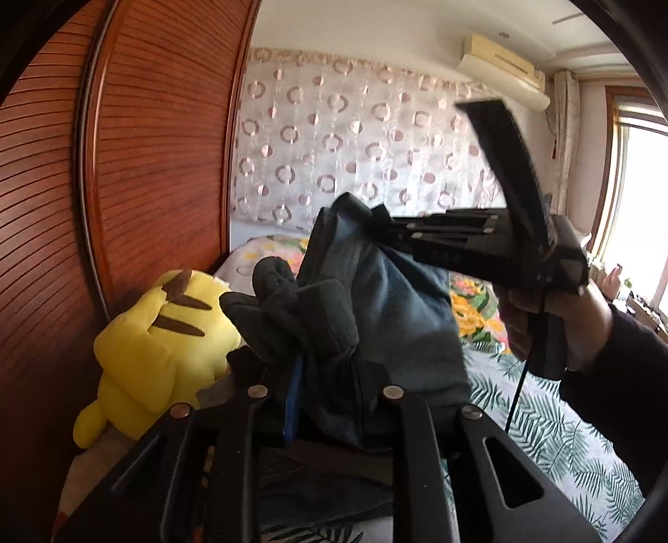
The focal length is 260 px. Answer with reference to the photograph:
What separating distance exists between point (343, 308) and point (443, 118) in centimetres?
197.1

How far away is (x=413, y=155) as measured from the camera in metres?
1.608

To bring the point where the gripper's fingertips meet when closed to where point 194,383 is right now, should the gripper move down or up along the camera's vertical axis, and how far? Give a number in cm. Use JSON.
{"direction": "down", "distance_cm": 10.9}

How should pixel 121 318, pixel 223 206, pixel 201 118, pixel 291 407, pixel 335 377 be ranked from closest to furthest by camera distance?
pixel 291 407 < pixel 335 377 < pixel 121 318 < pixel 201 118 < pixel 223 206

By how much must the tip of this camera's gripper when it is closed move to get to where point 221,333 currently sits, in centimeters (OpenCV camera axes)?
(-18.8, 5.7, 29.1)

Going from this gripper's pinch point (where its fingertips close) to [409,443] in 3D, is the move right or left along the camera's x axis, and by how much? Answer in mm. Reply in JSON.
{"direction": "right", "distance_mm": 21}

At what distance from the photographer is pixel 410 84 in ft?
4.496

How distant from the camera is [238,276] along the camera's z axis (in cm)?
82.5

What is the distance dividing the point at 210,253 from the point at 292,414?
0.972 metres

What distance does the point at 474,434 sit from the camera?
0.053 m

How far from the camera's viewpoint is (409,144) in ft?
5.171

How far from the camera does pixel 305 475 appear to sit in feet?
0.388

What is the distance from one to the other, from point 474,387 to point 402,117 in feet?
5.869

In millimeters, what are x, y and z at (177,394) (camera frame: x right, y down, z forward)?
(-200, 150, 277)

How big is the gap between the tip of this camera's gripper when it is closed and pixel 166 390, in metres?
0.276

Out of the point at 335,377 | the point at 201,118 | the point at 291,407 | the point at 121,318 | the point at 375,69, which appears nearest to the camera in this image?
the point at 291,407

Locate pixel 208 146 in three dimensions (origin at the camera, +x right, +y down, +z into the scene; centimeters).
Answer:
(-39.9, -44.9, 71.0)

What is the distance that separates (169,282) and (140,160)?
1.069 ft

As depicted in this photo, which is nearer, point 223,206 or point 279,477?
point 279,477

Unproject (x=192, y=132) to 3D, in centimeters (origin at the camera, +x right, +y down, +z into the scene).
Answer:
(-40.5, -44.5, 60.0)

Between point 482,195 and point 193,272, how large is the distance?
6.594 feet

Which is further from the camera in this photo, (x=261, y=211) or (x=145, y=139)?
(x=261, y=211)

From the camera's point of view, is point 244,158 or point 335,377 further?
point 244,158

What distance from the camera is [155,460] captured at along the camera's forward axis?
0.147 feet

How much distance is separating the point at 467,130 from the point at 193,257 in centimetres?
193.0

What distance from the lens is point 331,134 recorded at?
158.6cm

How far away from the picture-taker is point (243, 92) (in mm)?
1447
